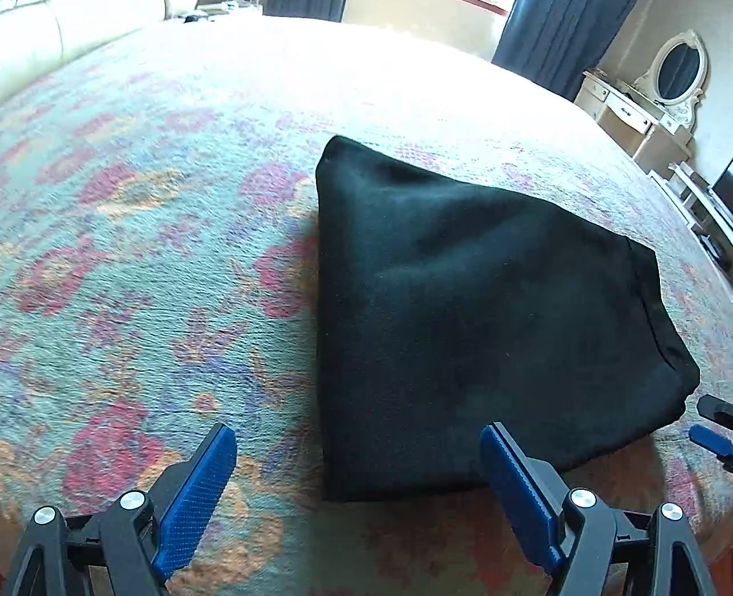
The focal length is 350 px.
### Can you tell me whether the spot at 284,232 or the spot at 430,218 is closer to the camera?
The spot at 430,218.

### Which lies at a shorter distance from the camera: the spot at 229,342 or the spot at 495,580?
The spot at 495,580.

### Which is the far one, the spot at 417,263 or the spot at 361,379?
The spot at 417,263.

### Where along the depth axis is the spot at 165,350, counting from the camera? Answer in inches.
About 7.0 in.

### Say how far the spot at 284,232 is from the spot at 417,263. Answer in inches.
About 4.6 in.

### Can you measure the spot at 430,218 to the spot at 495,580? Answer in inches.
About 8.7 in.

